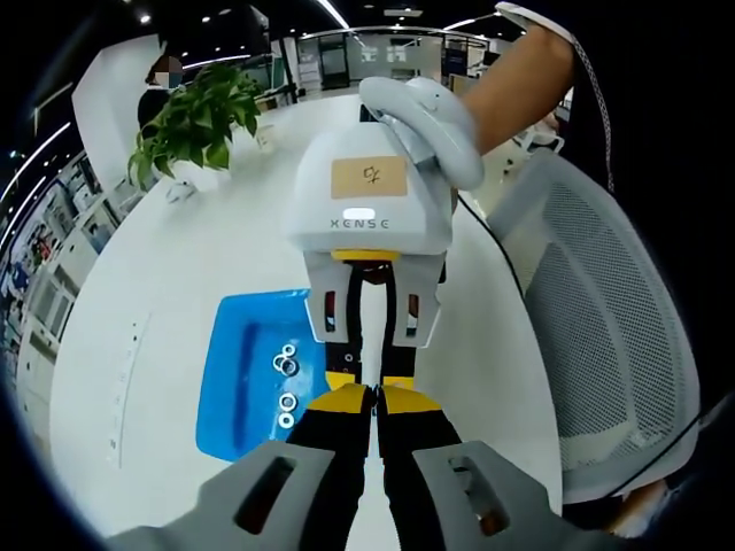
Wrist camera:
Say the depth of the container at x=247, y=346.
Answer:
About 24.5 cm.
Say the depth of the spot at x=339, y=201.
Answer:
About 7.6 cm.
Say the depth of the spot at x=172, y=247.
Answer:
About 38.5 cm.
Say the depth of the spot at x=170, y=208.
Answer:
About 50.8 cm.
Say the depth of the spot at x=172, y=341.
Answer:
About 24.9 cm.
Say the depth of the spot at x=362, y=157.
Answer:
About 7.7 cm.
